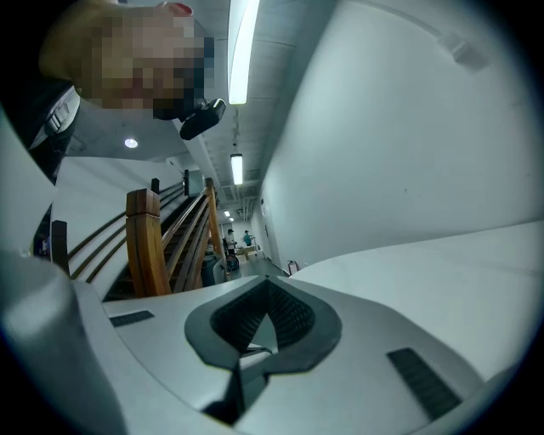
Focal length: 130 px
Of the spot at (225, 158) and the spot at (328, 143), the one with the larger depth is the spot at (225, 158).
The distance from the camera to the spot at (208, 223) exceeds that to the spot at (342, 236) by 139 centimetres.
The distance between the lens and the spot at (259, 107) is 142 centimetres.
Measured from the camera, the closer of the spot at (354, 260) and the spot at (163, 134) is the spot at (354, 260).
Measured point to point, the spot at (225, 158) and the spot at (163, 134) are 259 centimetres apart.
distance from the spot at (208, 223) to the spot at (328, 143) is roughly 229 centimetres
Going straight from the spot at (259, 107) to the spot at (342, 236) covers 184 centimetres.
